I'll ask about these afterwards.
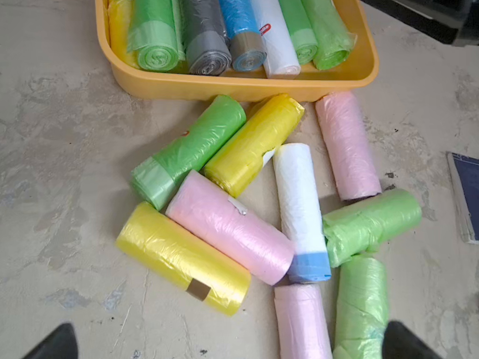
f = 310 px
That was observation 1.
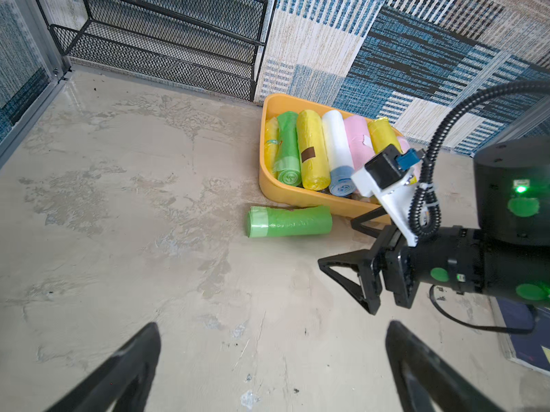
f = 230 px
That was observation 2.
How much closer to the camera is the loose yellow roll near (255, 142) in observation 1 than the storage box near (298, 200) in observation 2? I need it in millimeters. 57 mm
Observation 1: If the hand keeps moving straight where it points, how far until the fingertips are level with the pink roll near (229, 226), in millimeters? 181 mm
